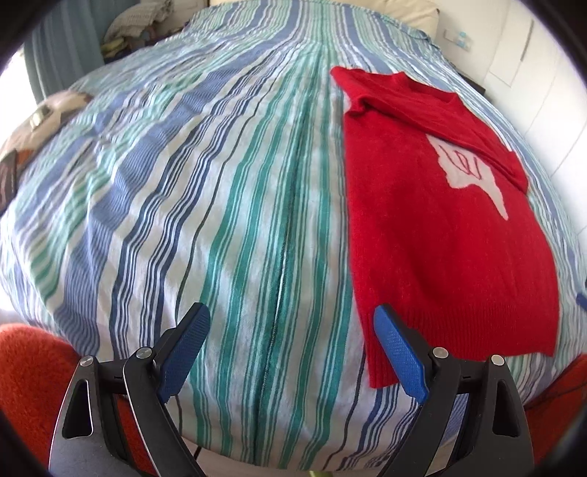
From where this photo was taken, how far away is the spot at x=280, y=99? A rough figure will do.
25 centimetres
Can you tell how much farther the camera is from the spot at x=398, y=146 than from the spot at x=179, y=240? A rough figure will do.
6 centimetres
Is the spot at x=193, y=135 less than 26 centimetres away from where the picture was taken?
Yes
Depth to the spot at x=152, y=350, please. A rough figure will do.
7 centimetres
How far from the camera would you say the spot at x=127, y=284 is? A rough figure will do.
13 centimetres
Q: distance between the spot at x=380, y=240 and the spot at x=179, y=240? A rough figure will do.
14 centimetres
